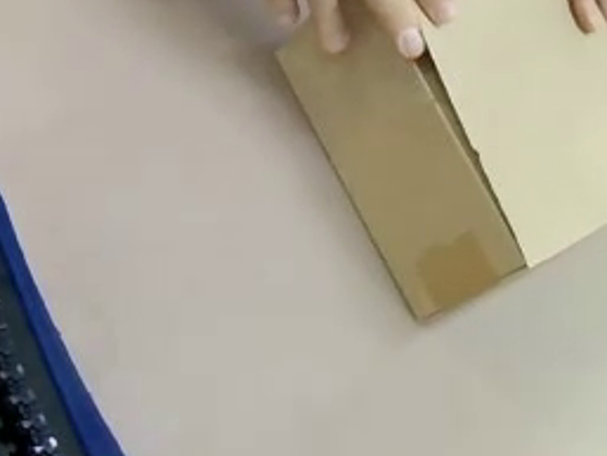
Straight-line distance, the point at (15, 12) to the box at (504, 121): 264 millimeters.
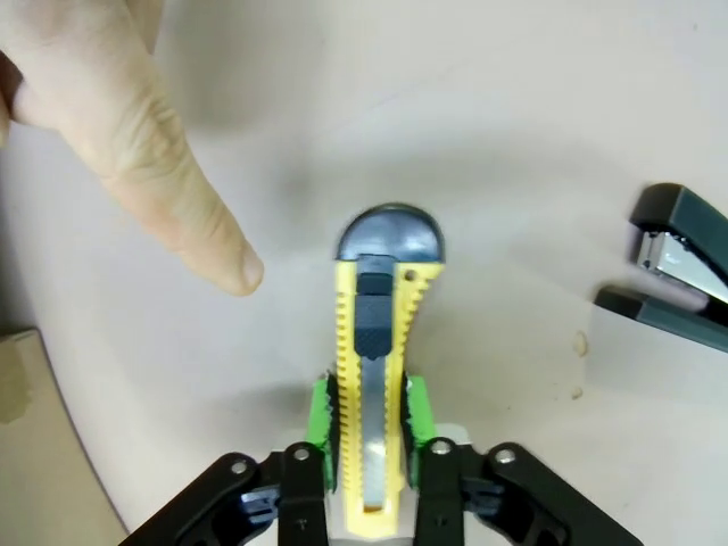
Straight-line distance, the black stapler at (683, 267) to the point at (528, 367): 74 millimeters.
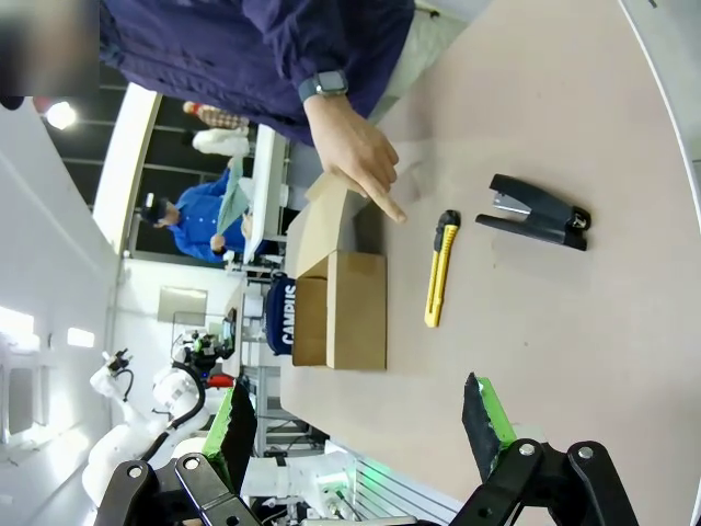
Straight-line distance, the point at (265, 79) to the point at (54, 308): 3651 millimeters.
